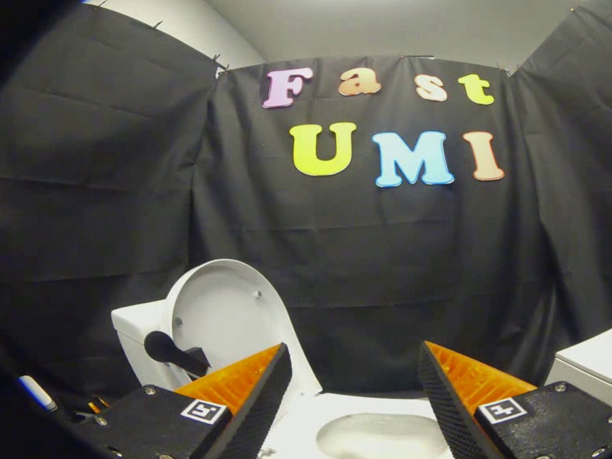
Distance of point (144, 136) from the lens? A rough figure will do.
Approx. 1.07 metres
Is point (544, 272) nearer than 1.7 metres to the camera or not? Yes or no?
Yes
